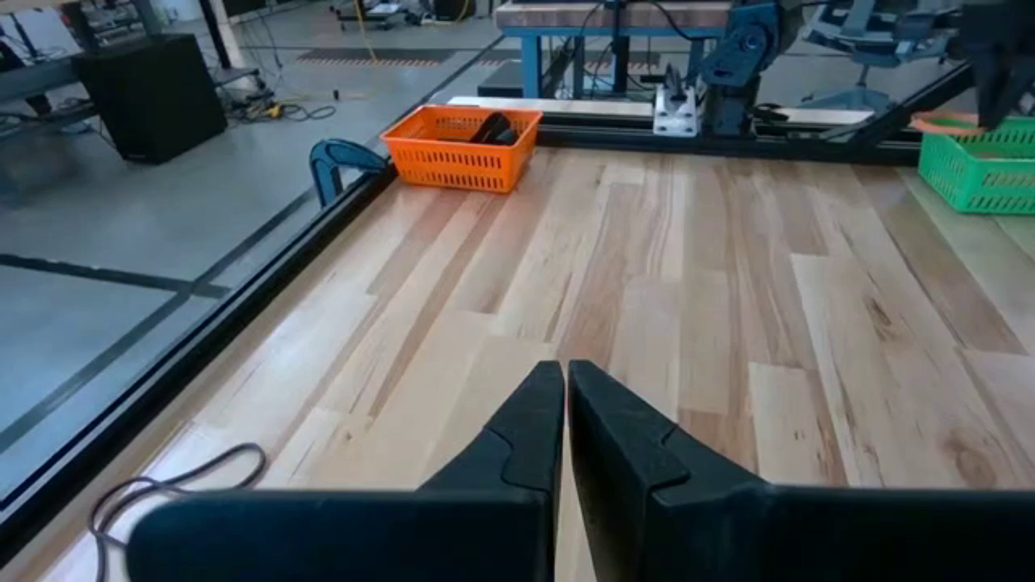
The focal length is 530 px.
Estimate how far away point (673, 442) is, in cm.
6.9
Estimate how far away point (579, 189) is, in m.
0.560
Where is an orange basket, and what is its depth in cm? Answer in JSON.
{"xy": [437, 159], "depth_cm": 55.0}
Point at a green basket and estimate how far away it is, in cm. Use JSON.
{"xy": [975, 168], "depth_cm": 45.1}
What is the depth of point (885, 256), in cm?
43.6
